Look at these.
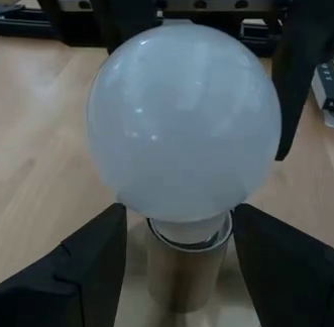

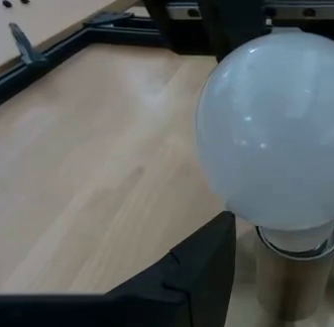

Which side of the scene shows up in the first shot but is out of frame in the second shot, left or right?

right

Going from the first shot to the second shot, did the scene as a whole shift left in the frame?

no

